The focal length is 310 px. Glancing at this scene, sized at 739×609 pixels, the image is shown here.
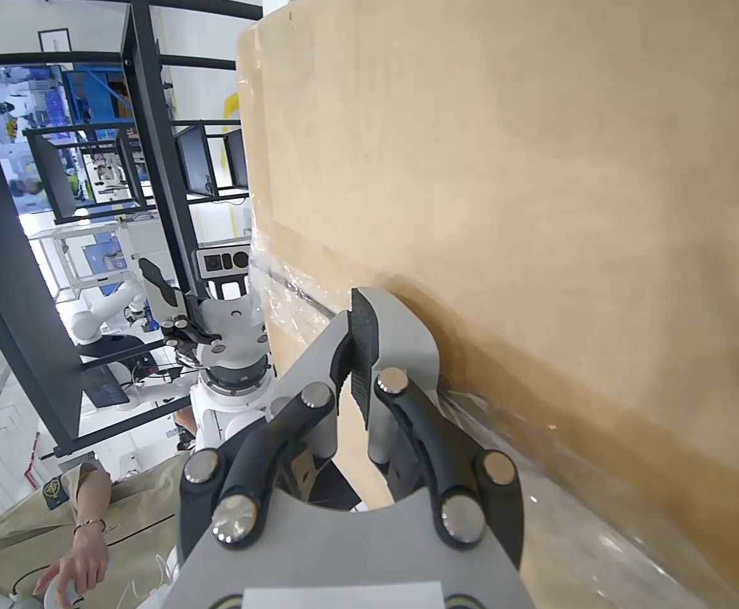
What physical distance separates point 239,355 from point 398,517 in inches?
9.73

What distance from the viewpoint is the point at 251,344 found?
10.87 inches

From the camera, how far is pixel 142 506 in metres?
0.676

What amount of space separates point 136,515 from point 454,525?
91.3 centimetres

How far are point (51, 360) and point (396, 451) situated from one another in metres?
0.842

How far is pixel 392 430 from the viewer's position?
0.085 meters

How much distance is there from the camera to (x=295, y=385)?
90mm

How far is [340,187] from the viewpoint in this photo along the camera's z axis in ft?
0.402

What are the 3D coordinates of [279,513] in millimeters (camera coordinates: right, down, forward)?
(-18, 41, 61)

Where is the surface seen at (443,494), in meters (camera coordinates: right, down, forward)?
(0.015, 0.038, 0.062)

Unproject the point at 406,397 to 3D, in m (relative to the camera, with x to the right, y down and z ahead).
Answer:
(0.009, 0.023, 0.076)

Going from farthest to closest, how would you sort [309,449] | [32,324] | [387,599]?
[32,324] > [309,449] > [387,599]

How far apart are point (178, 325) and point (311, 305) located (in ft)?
0.422

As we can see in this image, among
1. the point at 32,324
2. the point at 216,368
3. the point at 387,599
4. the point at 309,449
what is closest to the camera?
the point at 387,599

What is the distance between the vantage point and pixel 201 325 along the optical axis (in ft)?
0.811

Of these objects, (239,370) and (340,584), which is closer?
(340,584)

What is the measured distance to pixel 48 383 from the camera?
1.810 feet

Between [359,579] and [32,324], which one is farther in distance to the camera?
[32,324]

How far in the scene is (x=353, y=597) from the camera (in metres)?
0.054

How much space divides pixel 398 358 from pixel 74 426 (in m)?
0.838

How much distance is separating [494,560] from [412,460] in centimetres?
2.6

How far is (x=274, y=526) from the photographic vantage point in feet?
0.195

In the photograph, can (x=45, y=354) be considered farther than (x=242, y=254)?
Yes
